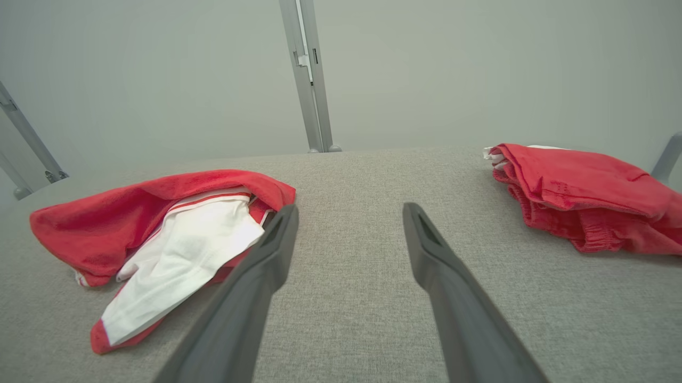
<question>Please report the distance between the lens and the surface at x=428, y=174. I need it in inches. Leave out the unit.</question>
<answer>13.6</answer>
<question>What is the distance between the camera and the surface at x=540, y=245, in inches? Leave out the unit.</question>
<answer>9.0</answer>
<question>Could you estimate how far the surface at x=622, y=185 is from the camera, in inches? Leave out the unit.</question>
<answer>8.1</answer>
<question>The surface at x=69, y=333 is less than 14 inches from camera, true?</question>
<answer>Yes.</answer>
<question>How far is the surface at x=428, y=174 from the surface at x=622, y=185, in inches? Leave out the unit.</question>
<answer>7.2</answer>
<question>Which of the surface at x=456, y=136 and the surface at x=119, y=209 is at the greater distance from the camera?</question>
<answer>surface at x=456, y=136</answer>
<question>Please tell me the depth of the surface at x=121, y=348 as seen from the camera. I need it in inches. Leave out the unit.</question>
<answer>7.6</answer>
